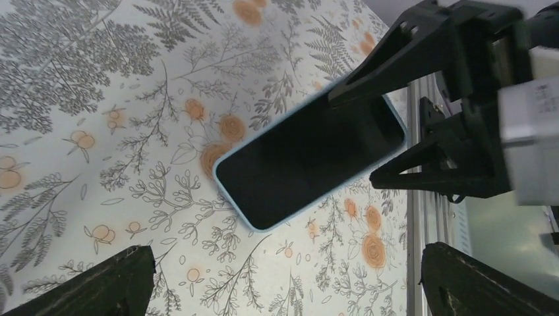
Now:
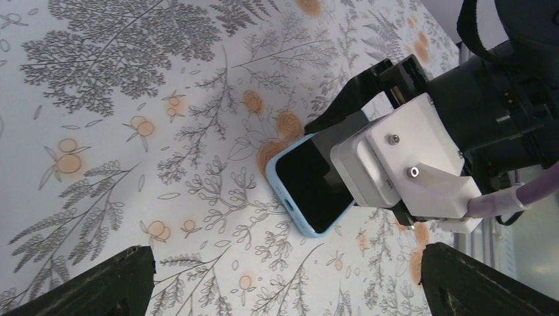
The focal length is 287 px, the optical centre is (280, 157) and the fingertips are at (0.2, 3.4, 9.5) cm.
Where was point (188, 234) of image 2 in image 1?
[133, 235]
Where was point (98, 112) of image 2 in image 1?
[36, 130]
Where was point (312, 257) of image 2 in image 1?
[261, 247]
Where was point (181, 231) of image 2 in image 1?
[126, 232]
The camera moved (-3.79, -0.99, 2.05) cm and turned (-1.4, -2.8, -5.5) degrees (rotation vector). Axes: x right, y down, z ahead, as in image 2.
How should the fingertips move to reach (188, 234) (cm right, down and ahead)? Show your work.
Match in image 1: (133, 235)
Lens distortion: small
With the camera's turn undone = (133, 235) rotated by (1.4, 2.8, 5.5) degrees = (145, 212)
Parallax in x = 145 − 188 = -43 px
Pixels from centre = 145 − 280 = -135 px
Depth = (focal length × move right − pixels from centre × move ahead) ÷ parallax = (287 × (-3.79) − (-135) × 2.05) ÷ (-43) = (-1087.73 − (-276.75)) ÷ (-43) = -810.98 ÷ (-43) = 18.9 cm
Right of the camera = (x − centre x) × depth ÷ focal length = (188 − 280) × 18.9 ÷ 287 = -6.1 cm
Down from the camera = (y − centre y) × depth ÷ focal length = (234 − 157) × 18.9 ÷ 287 = 5.1 cm
From the fingertips = (right, down, depth) − fingertips = (-6.1, 5.1, 18.9) − (0.2, 3.4, 9.5) = (-6.3, 1.7, 9.4) cm
Would closing now pinch that exact spot? no
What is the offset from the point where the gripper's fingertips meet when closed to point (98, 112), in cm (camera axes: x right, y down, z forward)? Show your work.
Match in image 1: (36, 130)
Lens distortion: small
With the camera's turn undone = (36, 130) rotated by (1.4, 2.8, 5.5) degrees = (62, 102)
Parallax in x = 62 − 98 = -36 px
Pixels from centre = 62 − 280 = -218 px
Depth = (focal length × move right − pixels from centre × move ahead) ÷ parallax = (287 × (-3.79) − (-218) × 2.05) ÷ (-36) = (-1087.73 − (-446.9)) ÷ (-36) = -640.83 ÷ (-36) = 17.8 cm
Right of the camera = (x − centre x) × depth ÷ focal length = (98 − 280) × 17.8 ÷ 287 = -11.3 cm
Down from the camera = (y − centre y) × depth ÷ focal length = (112 − 157) × 17.8 ÷ 287 = -2.8 cm
From the fingertips = (right, down, depth) − fingertips = (-11.3, -2.8, 17.8) − (0.2, 3.4, 9.5) = (-11.5, -6.2, 8.3) cm
Would closing now pinch that exact spot? no
